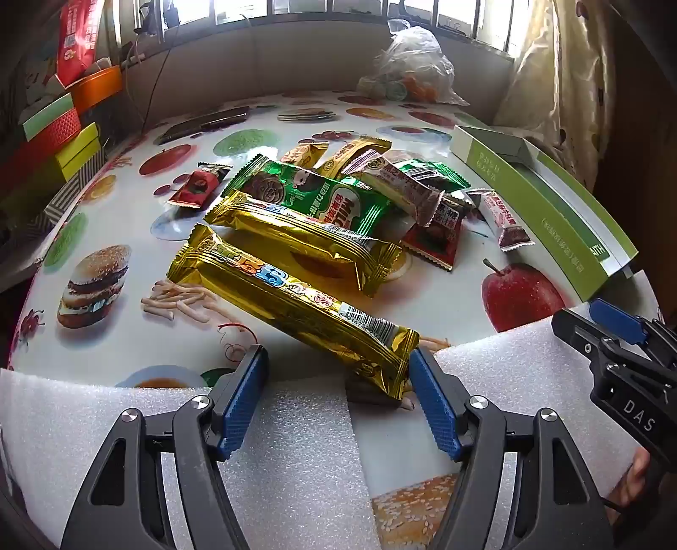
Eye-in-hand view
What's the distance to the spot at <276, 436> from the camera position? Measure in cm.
9.6 centimetres
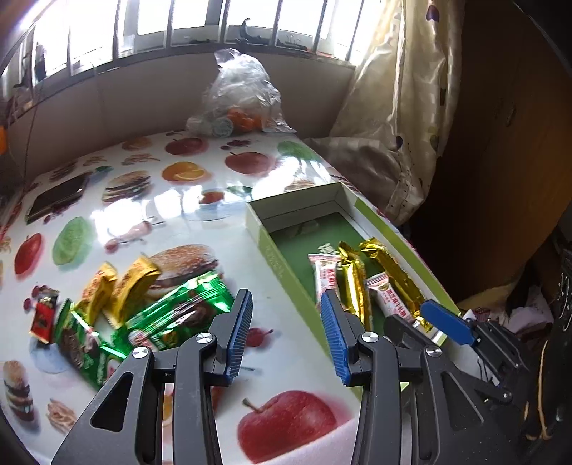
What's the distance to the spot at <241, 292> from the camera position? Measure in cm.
11.3 centimetres
